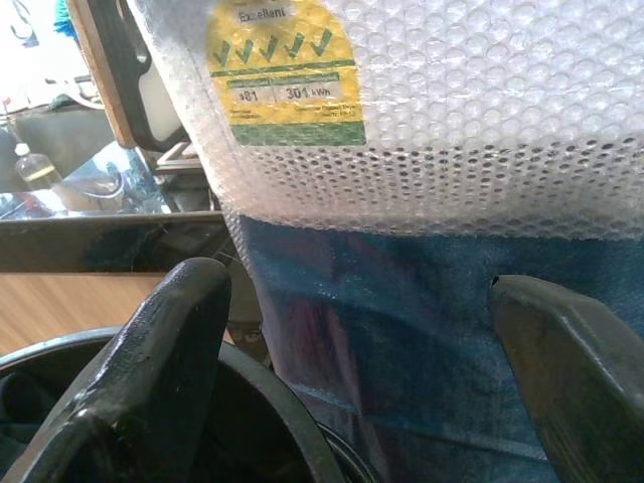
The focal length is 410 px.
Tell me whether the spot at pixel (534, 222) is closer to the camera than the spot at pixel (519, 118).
no
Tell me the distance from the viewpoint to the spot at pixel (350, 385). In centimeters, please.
37.5 centimeters
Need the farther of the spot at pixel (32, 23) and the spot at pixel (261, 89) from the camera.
the spot at pixel (32, 23)
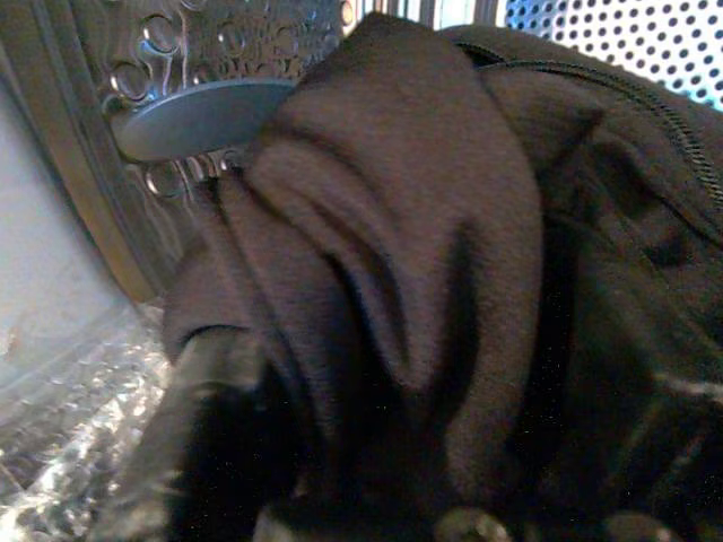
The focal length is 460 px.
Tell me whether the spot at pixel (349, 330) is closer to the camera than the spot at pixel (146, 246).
yes
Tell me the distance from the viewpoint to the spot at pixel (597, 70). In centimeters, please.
9.3 centimeters
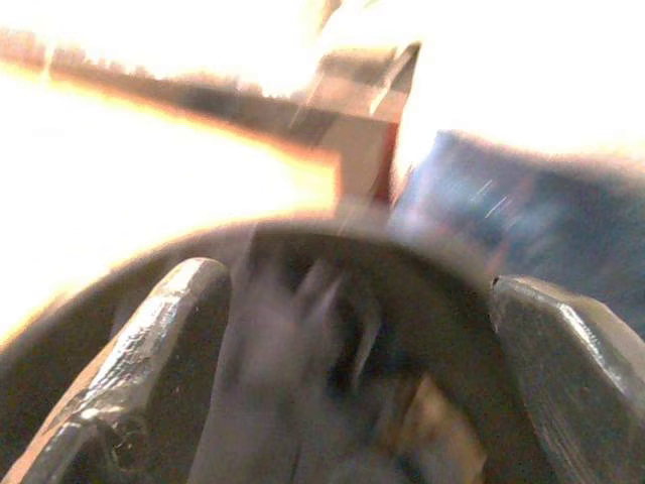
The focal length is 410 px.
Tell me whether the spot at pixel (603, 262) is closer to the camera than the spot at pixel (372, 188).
yes
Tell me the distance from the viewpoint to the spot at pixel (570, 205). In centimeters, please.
29.6 centimeters
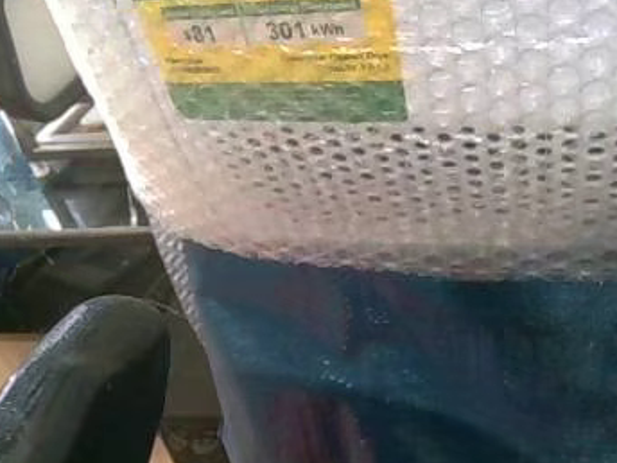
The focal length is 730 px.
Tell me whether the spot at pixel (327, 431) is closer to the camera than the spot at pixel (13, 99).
yes
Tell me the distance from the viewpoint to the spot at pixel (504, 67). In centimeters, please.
19.9 centimeters
